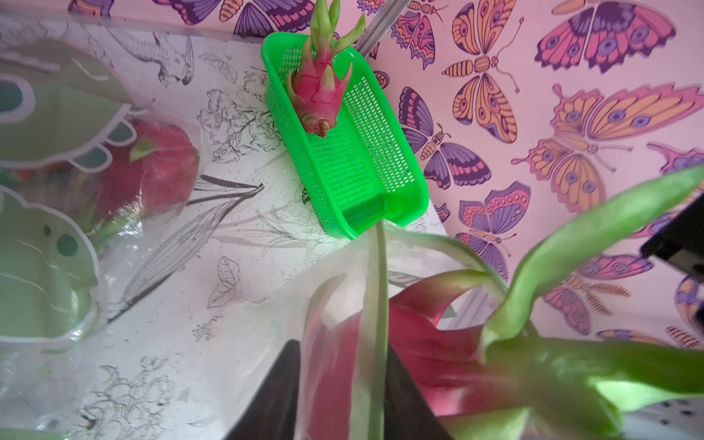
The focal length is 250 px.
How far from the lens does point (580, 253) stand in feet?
0.288

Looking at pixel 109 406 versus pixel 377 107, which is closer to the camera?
pixel 109 406

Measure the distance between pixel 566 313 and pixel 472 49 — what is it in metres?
0.622

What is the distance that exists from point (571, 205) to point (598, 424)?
1.983 ft

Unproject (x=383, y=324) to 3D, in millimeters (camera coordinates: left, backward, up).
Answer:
(-16, -93, -38)

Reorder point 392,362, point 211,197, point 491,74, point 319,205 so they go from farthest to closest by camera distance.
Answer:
point 491,74
point 319,205
point 211,197
point 392,362

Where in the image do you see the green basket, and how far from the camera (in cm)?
(361, 171), 56.9 cm

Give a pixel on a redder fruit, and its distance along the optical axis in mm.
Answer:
[153,159], 257 mm

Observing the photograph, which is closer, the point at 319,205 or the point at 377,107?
the point at 319,205

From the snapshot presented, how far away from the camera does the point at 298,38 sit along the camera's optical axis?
437mm

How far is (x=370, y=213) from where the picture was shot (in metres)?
0.544

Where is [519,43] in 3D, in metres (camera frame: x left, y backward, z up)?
(-0.370, -0.508, 0.332)

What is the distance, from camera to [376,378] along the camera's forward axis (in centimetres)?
7.8

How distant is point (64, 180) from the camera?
0.687ft

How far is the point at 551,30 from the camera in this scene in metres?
0.472

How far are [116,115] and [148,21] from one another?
29.4 cm

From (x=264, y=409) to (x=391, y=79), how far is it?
2.645 ft

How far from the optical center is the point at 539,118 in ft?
1.702

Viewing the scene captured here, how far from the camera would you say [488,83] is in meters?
0.564
